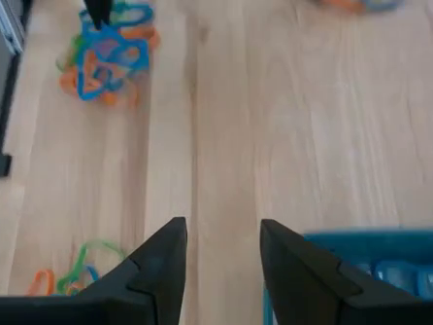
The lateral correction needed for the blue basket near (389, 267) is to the right.
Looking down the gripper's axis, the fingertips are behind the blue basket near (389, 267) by 6.6 centimetres.
